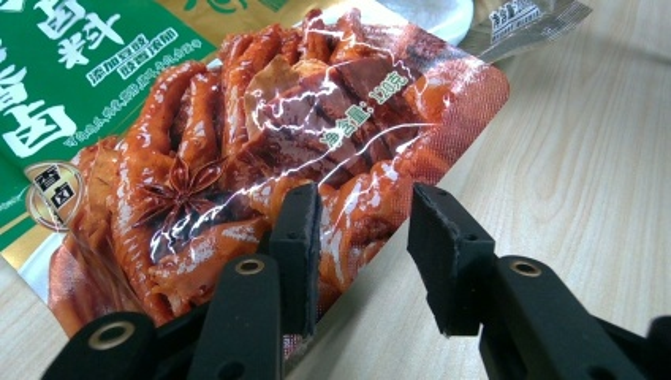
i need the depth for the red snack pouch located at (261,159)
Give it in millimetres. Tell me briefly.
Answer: Roughly 116 millimeters from the viewpoint.
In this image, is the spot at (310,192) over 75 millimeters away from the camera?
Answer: yes
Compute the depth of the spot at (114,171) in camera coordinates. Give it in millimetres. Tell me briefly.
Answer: I'd say 117 millimeters.
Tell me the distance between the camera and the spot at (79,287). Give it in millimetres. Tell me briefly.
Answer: It's 107 millimeters away.
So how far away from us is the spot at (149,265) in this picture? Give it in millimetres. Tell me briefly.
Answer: Depth: 105 millimeters.
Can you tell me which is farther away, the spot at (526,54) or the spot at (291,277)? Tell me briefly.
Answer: The spot at (526,54) is the more distant one.
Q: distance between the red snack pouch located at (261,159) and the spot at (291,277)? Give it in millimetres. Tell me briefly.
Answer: Somewhere around 54 millimeters.
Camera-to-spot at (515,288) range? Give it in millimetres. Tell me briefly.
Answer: The depth is 60 millimeters.
